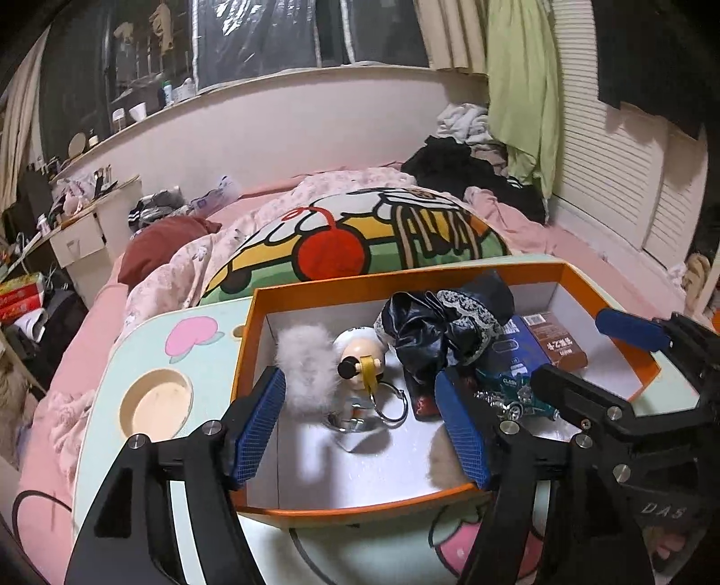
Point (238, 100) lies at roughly 36 inches from the camera.
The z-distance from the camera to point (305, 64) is 34 inches.
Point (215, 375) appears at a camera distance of 7 inches.
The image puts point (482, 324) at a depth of 5 inches.
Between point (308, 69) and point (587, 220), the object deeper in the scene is point (308, 69).
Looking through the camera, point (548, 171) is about 31 inches away.
